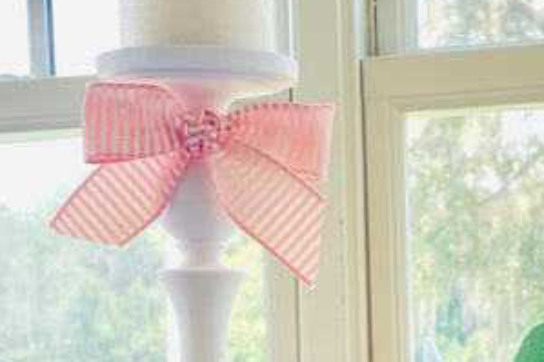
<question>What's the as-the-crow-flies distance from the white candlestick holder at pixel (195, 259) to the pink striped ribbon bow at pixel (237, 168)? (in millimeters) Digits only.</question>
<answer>45</answer>
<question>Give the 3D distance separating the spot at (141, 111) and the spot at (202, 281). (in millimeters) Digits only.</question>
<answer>79</answer>
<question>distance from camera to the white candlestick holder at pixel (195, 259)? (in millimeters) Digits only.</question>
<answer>762</answer>
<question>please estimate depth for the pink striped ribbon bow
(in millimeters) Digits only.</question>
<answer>756</answer>
